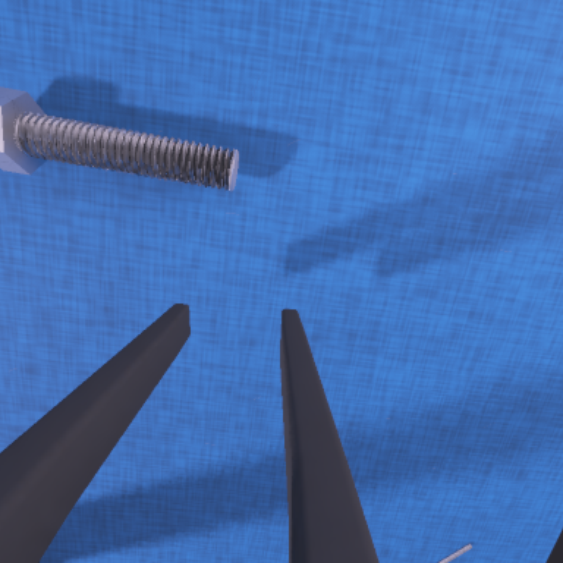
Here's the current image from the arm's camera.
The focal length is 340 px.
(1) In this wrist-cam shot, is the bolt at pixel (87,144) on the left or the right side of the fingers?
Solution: left
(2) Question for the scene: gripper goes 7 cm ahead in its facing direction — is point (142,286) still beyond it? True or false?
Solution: false
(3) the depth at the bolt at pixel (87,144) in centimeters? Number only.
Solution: 14.9
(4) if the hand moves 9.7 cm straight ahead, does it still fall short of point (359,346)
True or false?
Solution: false
